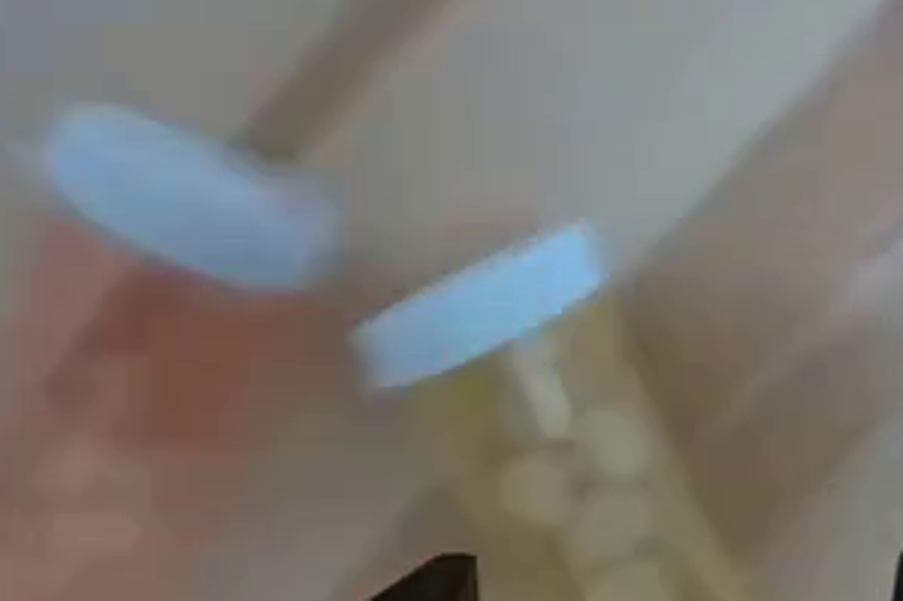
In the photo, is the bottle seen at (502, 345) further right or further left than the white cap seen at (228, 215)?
right

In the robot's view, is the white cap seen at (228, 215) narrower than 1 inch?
yes

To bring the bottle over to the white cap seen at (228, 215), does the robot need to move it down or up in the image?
up

